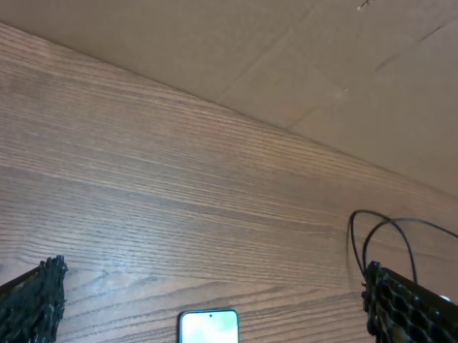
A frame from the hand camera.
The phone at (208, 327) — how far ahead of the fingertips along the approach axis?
Roughly 16.7 centimeters.
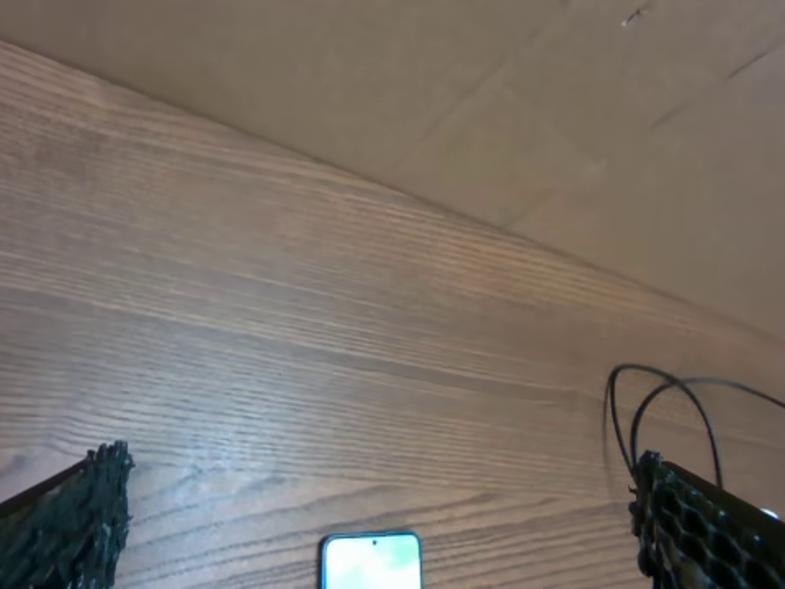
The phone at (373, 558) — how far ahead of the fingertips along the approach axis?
Roughly 16.9 centimeters.
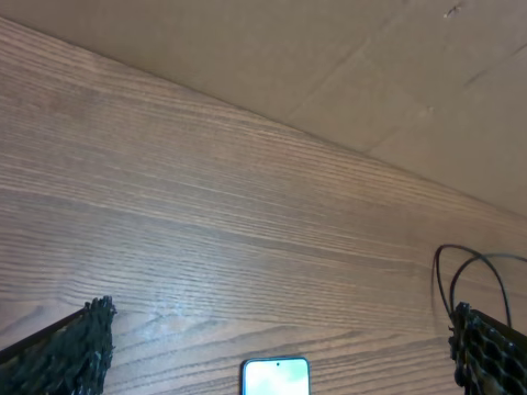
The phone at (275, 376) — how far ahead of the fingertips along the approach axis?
Roughly 16.7 centimeters.
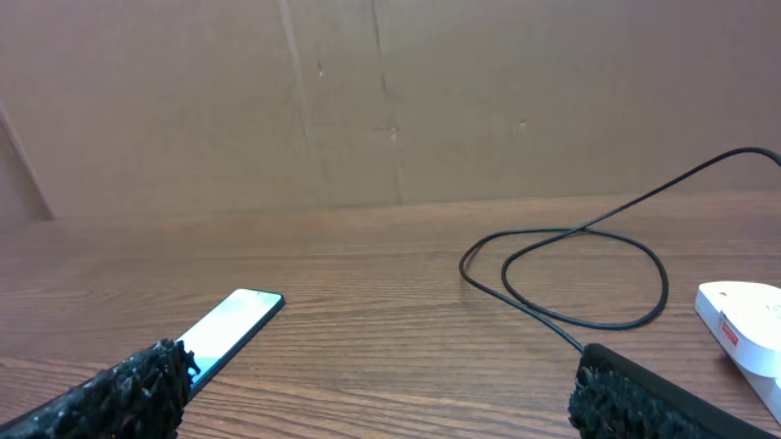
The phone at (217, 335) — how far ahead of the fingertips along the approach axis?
Roughly 24.4 centimeters.
